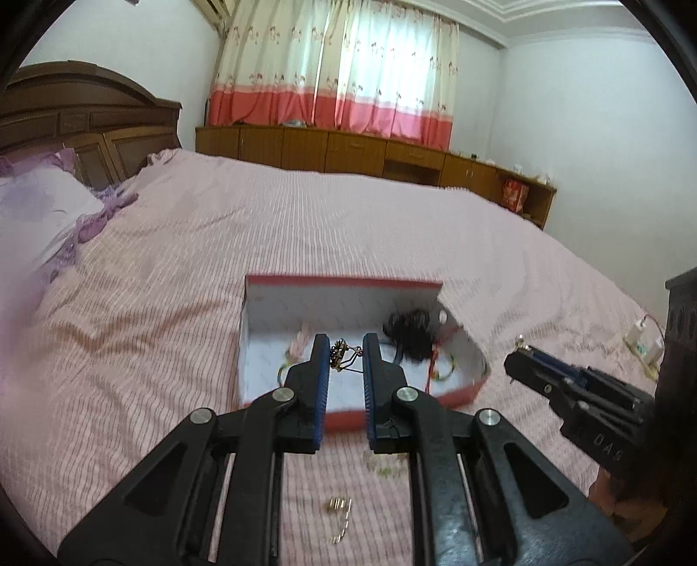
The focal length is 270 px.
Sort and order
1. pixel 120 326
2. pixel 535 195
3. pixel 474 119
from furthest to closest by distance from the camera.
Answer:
pixel 474 119
pixel 535 195
pixel 120 326

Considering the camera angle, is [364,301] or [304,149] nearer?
[364,301]

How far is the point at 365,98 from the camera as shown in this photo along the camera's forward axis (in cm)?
208.7

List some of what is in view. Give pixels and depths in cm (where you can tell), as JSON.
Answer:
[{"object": "gold earring", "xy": [338, 508], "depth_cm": 15.9}, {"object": "small dark-gold wire earring", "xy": [341, 355]}]

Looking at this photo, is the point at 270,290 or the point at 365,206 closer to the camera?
the point at 270,290

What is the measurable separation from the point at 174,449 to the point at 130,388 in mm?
246

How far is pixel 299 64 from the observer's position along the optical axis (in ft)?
5.807

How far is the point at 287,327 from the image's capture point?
351mm

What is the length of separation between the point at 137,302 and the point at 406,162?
2.302 metres

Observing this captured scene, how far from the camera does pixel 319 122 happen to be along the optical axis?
6.824ft

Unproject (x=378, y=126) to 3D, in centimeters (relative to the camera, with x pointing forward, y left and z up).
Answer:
(226.0, -32.7, 146.0)

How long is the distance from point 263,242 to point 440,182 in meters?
2.164

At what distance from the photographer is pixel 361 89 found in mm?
2033

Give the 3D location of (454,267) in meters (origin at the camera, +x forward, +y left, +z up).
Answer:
(0.572, -0.250, 0.025)

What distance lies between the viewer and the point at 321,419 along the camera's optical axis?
0.075 m

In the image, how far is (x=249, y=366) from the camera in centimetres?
28.4

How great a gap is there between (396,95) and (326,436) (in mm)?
2753

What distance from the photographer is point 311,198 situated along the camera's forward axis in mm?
860
